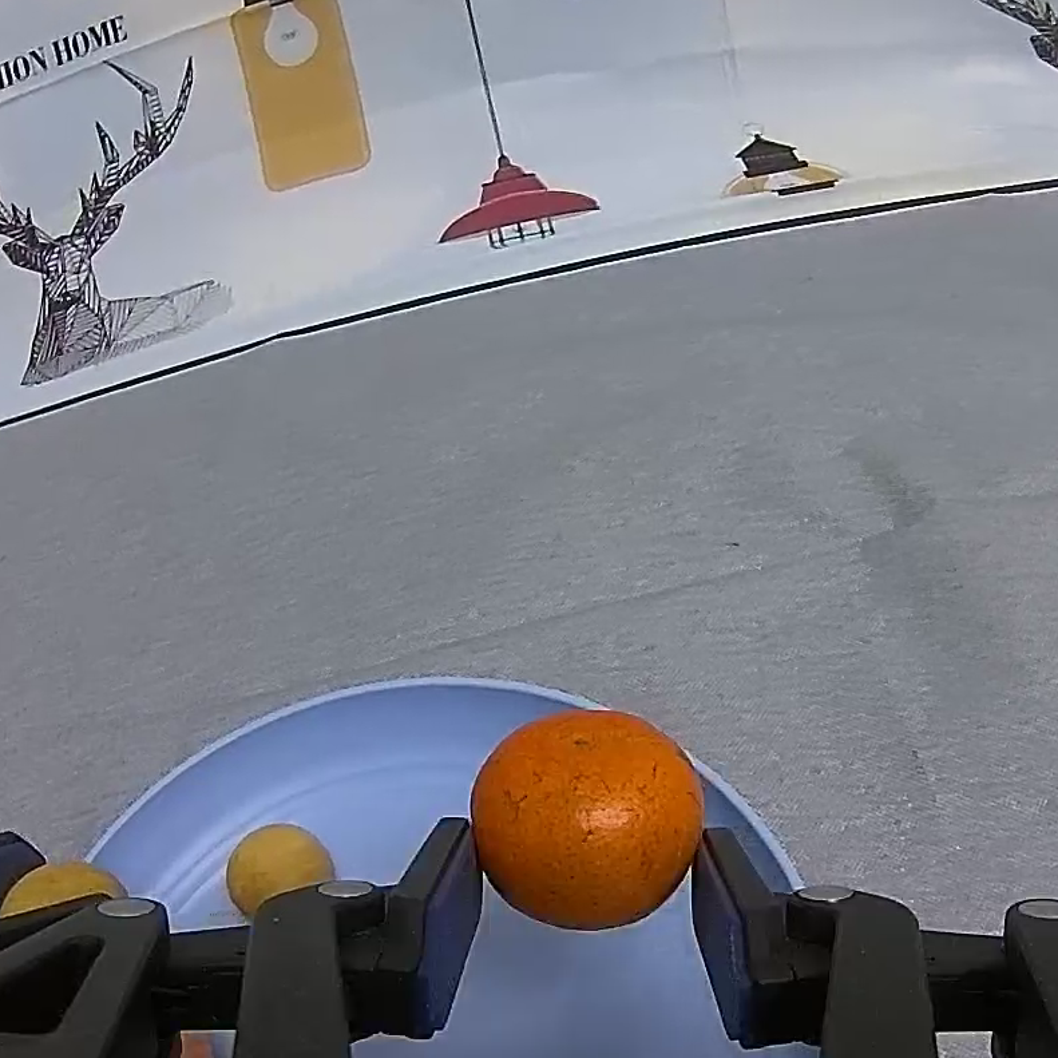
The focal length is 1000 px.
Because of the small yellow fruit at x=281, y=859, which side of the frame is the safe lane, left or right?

Right

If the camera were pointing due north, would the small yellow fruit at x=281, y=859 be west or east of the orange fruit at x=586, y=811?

West

